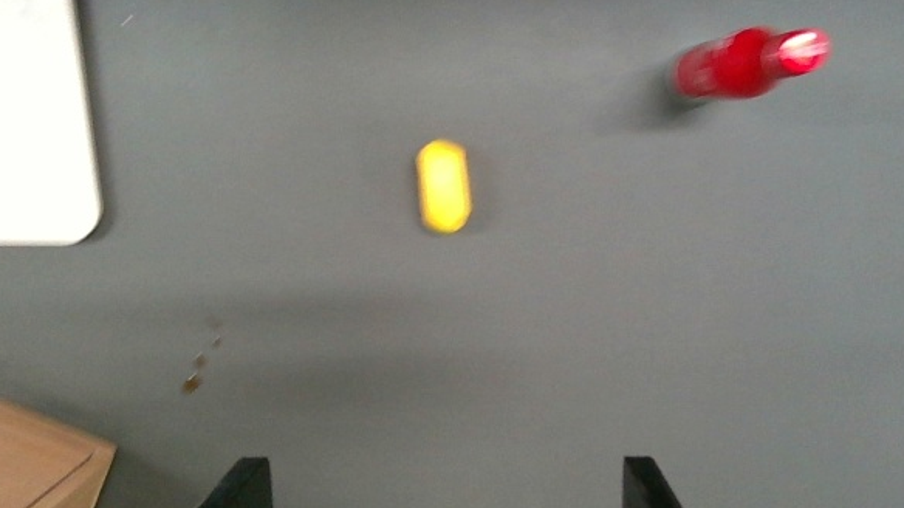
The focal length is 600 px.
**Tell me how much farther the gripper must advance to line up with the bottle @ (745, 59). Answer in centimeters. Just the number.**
28.7

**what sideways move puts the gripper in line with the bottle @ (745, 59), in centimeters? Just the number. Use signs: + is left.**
-19.7

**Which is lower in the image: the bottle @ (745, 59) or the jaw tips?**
the jaw tips

